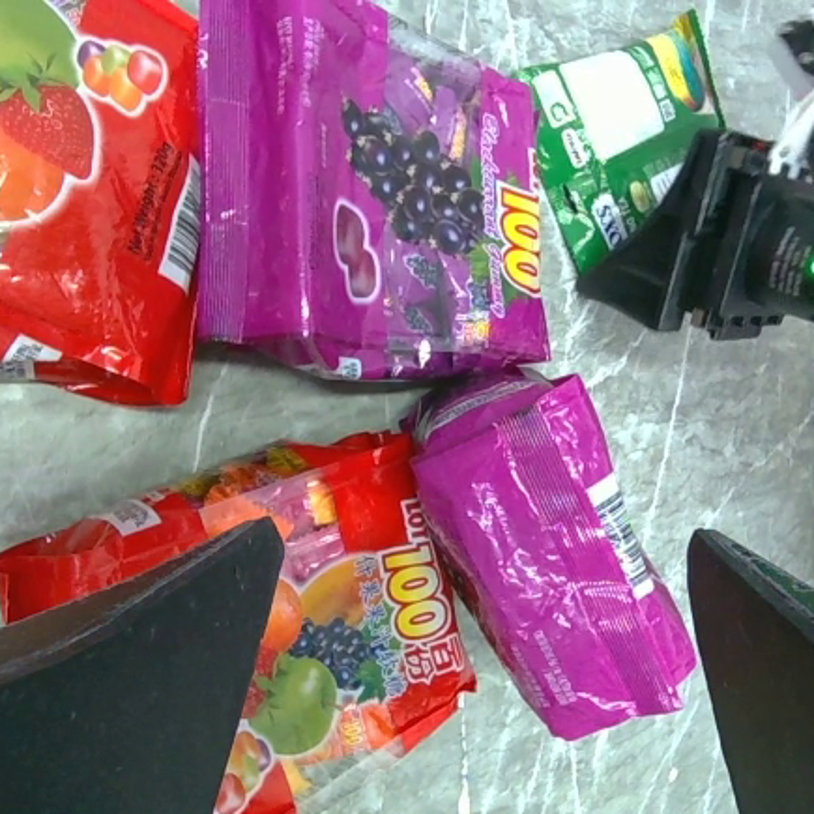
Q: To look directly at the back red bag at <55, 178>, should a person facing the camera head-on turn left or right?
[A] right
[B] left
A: [A]
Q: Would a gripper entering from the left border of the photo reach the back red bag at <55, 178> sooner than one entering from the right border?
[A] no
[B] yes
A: [B]
